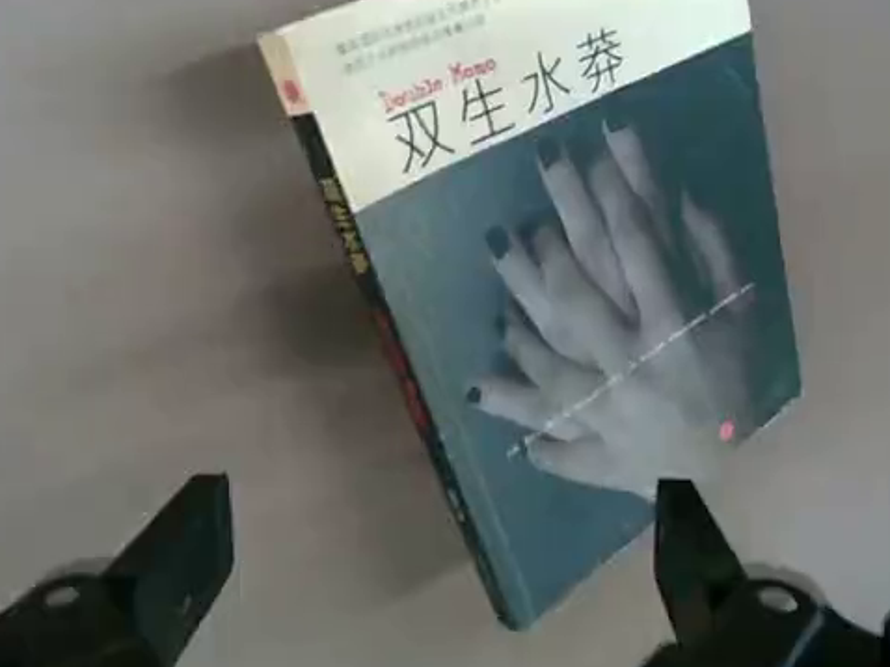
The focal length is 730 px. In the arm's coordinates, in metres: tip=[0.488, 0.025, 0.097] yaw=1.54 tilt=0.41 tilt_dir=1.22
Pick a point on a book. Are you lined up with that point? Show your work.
Book: at (548, 235)
Spot straight below the gripper: (352, 332)
Offset right in the picture ≈ 0.058 m
Offset up in the picture ≈ 0.037 m
Picture right, in the arm's axes = (cos(yaw), sin(yaw)) = (cos(1.54), sin(1.54)) = (0.031, 1.000)
Picture up, in the arm's axes = (-sin(yaw), cos(yaw)) = (-1.000, 0.031)
Move = offset right * picture right + offset up * picture up = 0.058 * (0.031, 1.000) + 0.037 * (-1.000, 0.031) = (-0.035, 0.059) m
New position = tip + move = (0.488, 0.025) + (-0.035, 0.059) = (0.453, 0.084) m
Length of the move = sqrt((-0.035)^2 + 0.059^2) = 0.069 m
Lined up (within 0.02 m)? 0.069 >= 0.02, so no
